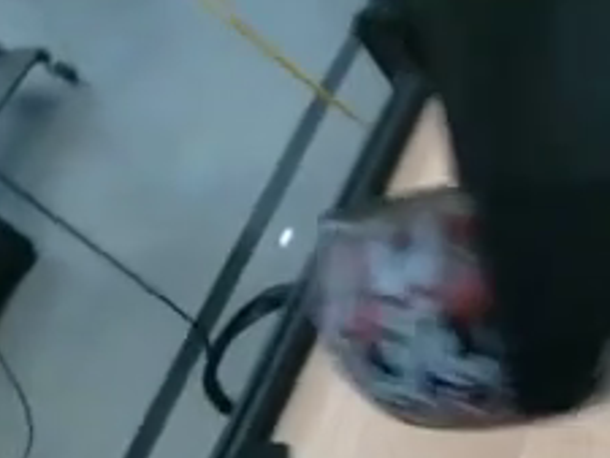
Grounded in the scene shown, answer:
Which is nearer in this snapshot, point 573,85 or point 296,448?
point 573,85

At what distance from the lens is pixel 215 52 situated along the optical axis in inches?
105.42

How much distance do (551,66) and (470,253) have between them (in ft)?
0.103

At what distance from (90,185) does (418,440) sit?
227.8 centimetres

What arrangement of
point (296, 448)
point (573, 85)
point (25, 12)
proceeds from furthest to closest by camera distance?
point (25, 12)
point (296, 448)
point (573, 85)

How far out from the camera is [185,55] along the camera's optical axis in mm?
2770

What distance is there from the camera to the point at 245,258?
204.1 cm

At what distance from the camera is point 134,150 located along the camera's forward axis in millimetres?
2606

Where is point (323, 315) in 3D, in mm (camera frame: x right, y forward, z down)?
(4, 151, 15)

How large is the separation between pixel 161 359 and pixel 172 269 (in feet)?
0.861

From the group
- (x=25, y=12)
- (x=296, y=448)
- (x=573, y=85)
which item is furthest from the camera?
(x=25, y=12)

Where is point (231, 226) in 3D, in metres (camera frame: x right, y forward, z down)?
(-0.163, 2.144, -0.002)

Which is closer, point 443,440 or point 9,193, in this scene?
point 443,440

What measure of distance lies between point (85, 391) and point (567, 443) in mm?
1813

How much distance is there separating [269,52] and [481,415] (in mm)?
2395

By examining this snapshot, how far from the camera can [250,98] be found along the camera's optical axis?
7.957ft

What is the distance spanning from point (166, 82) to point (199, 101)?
0.218 metres

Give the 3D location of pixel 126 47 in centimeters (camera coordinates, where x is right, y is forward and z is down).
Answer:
(-55.6, 302.8, -57.6)

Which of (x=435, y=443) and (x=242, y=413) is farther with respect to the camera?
(x=242, y=413)

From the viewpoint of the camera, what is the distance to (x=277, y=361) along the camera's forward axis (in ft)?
1.751

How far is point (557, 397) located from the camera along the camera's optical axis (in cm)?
12.2

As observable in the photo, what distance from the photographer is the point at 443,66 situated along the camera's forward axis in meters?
0.111

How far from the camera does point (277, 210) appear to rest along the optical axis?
2078mm
